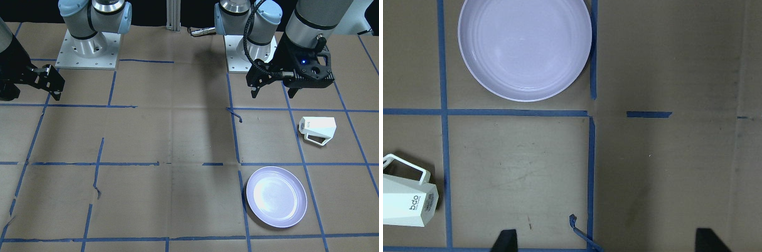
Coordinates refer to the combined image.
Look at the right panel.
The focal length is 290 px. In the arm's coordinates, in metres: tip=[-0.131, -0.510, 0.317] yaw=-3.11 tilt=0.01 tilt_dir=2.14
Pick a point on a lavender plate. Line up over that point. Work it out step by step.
Lavender plate: at (524, 36)
Where the gripper would land: (591, 139)
Error right in the image ≈ -0.104 m
Error up in the image ≈ 0.166 m
Image right, in the arm's axes = (cos(yaw), sin(yaw)) = (cos(-3.11), sin(-3.11)) = (-1.000, -0.032)
Image up, in the arm's axes = (-sin(yaw), cos(yaw)) = (0.032, -1.000)
Move = error right × image right + error up × image up = -0.104 × (-1.000, -0.032) + 0.166 × (0.032, -1.000) = (0.109, -0.163) m
Target = tip + move = (-0.131, -0.510) + (0.109, -0.163) = (-0.022, -0.673) m
Distance to move = √(0.109² + (-0.163)²) = 0.196 m
Lined up before the move (within 0.02 m)? 0.196 ≥ 0.02, so no
